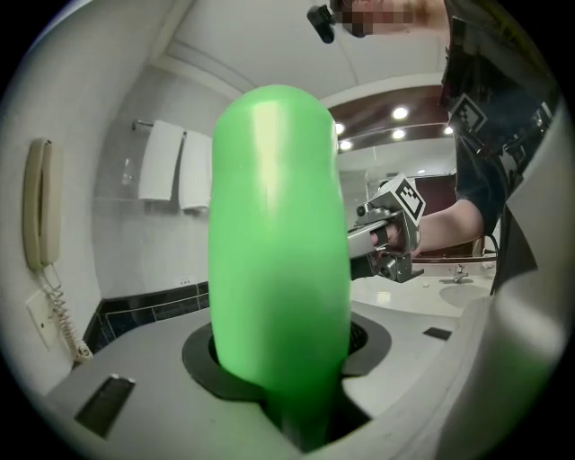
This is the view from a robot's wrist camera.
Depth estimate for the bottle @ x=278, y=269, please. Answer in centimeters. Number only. 4.7
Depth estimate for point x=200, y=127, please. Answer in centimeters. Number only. 59.2
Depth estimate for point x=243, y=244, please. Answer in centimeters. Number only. 4.9
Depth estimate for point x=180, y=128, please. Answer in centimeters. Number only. 44.7
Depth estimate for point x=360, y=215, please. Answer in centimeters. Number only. 20.3
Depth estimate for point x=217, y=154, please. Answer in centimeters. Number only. 6.1
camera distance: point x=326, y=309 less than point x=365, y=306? yes
